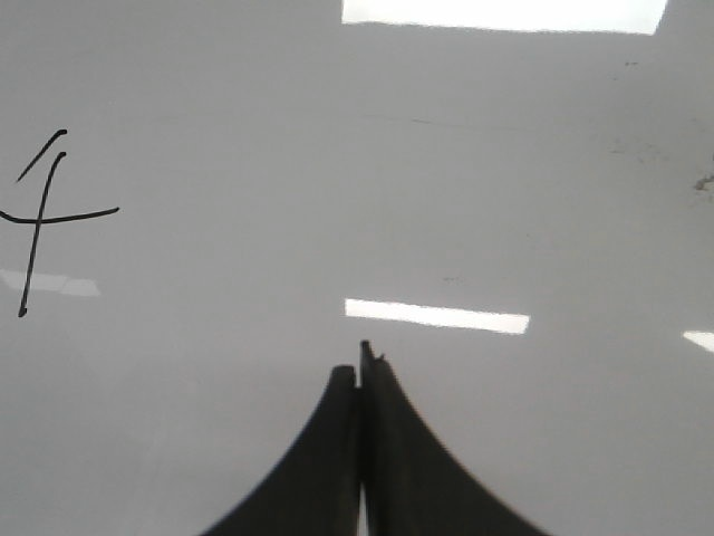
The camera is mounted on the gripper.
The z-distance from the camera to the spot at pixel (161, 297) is 34.0 cm.
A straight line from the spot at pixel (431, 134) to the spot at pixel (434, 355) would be 13.6 cm long.
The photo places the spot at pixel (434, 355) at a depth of 32.3 cm.
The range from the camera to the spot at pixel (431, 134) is 34.5 cm.
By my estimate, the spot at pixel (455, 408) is 31.8 cm from the camera.
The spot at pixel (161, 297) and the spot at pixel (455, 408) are 18.9 cm apart.
